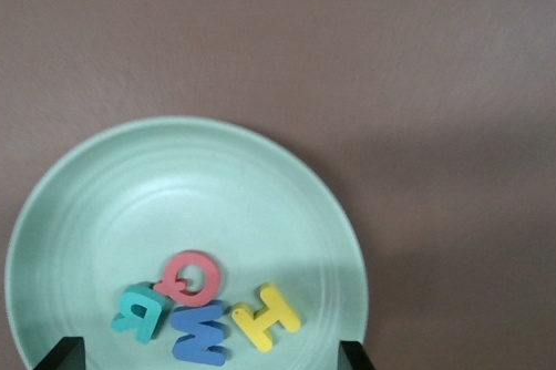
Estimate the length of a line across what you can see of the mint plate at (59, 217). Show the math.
True size ≈ 19.7 cm
Edge pixels: (4, 289), (367, 289)
Size in the image = 367 − 4 = 363 px
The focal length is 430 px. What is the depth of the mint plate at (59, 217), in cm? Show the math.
Depth = focal length × true size ÷ size in the image = 430 × 19.7 ÷ 363 = 23.3 cm
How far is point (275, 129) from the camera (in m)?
0.242
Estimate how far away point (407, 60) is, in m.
0.231
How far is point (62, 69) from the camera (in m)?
0.246
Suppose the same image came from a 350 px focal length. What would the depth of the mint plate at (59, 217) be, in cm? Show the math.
Depth = focal length × true size ÷ size in the image = 350 × 19.7 ÷ 363 = 19.0 cm
